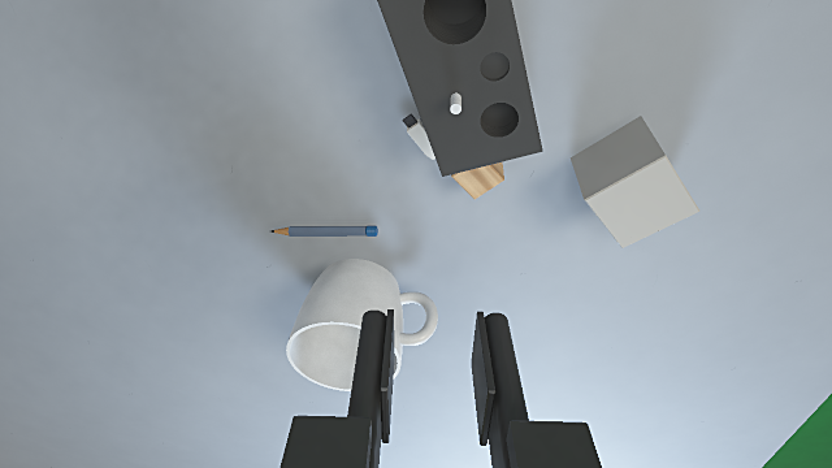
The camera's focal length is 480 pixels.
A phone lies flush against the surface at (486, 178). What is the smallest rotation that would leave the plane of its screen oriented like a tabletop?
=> 0°
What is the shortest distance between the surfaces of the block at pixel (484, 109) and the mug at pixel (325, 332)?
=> 13 centimetres
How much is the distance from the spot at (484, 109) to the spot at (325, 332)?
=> 27 centimetres
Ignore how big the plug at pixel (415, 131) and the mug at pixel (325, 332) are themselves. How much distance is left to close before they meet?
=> 12 centimetres
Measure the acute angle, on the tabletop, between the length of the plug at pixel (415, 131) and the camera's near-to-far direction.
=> 42°
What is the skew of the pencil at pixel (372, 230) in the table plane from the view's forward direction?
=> 82°
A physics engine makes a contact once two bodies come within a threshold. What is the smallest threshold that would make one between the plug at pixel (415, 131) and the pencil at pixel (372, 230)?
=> 8 centimetres
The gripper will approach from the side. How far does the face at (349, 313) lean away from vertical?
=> 1°
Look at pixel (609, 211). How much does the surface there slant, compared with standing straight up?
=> 90°
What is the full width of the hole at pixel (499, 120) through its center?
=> 2 centimetres
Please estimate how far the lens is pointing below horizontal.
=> 50°
